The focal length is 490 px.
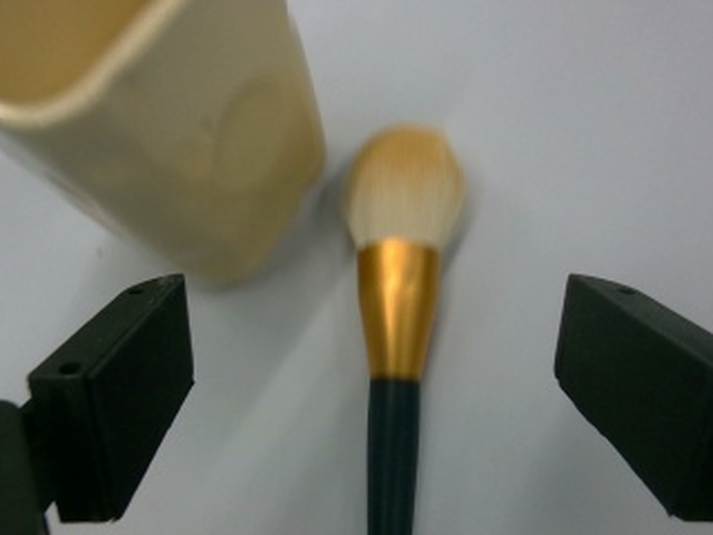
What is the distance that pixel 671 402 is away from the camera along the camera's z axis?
0.073 meters

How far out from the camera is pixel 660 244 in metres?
0.182

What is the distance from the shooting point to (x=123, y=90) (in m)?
0.098

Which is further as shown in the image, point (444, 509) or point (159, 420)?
point (444, 509)

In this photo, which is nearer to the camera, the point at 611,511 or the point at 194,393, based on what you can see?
the point at 611,511

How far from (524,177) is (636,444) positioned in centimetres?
13.7

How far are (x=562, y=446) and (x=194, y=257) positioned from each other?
0.446ft

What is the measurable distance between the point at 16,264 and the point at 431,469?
0.199m

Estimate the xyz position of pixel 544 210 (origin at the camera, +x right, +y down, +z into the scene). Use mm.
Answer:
(73, -22, 192)

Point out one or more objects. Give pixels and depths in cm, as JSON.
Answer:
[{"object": "brush", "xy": [402, 324], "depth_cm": 16.3}, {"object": "cup", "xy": [188, 143], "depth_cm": 12.1}]

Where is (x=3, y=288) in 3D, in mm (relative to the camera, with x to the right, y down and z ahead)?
(-158, 9, 208)

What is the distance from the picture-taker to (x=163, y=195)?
12.6cm

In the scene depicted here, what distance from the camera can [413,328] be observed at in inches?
6.45

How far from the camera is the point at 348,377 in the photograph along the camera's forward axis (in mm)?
176

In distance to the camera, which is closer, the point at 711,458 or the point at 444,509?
the point at 711,458

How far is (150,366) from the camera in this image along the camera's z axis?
0.080m

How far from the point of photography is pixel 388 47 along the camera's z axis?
0.764 ft

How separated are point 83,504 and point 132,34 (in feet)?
0.290
